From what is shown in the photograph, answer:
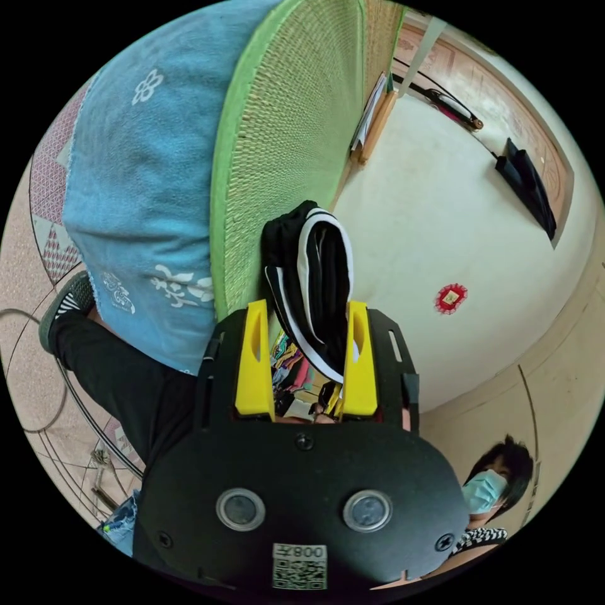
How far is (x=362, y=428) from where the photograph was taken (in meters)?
0.049
